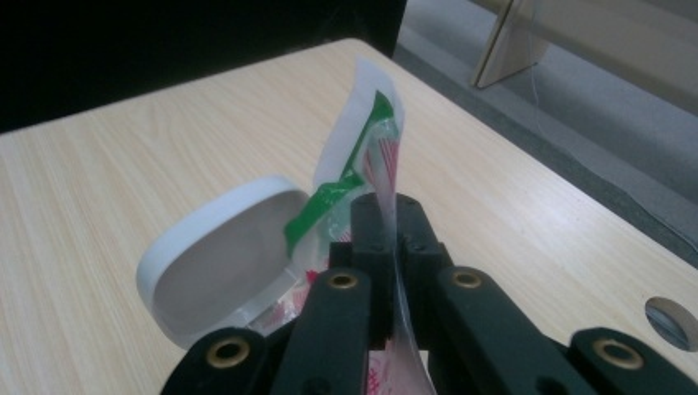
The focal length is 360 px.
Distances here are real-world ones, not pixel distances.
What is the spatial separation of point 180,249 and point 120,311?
20.8 centimetres

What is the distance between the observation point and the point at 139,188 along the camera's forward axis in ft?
1.130

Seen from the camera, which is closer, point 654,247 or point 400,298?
point 400,298

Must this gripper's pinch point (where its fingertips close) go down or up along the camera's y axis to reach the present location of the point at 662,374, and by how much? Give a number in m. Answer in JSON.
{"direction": "down", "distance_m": 0.019}

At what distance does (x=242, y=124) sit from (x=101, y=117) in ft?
0.511

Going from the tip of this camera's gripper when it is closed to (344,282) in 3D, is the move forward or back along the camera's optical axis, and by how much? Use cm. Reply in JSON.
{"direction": "back", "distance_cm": 4.1}

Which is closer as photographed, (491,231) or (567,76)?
(491,231)

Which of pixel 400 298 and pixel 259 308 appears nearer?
pixel 400 298

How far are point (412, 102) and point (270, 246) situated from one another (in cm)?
38.3

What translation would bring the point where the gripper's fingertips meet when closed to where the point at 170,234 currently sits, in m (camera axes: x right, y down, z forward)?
(-0.067, 0.005, 0.003)

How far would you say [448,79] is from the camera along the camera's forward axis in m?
1.827

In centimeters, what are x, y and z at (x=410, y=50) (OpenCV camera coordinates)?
(34.7, -82.3, 199.0)

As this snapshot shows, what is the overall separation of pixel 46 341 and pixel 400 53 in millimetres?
1988

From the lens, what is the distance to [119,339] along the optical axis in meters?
0.257

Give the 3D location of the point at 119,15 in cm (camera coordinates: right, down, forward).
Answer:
(-38.5, -30.7, 59.7)

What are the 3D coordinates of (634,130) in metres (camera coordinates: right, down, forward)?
(1.390, -0.326, 1.726)

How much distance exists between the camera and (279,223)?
0.147 m

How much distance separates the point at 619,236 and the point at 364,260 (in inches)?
16.22

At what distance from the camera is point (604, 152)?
5.234ft

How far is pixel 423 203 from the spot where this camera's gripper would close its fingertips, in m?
0.271

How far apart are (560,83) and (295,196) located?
7.340ft

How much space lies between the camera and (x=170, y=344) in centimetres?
25.8

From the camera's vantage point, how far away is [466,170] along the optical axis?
414 mm

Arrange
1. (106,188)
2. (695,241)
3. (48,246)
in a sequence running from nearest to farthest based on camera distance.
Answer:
(48,246) < (106,188) < (695,241)

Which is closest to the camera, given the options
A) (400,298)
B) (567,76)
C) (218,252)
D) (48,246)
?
(400,298)

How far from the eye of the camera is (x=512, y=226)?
1.208 feet

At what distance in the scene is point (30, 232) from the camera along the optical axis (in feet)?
0.994
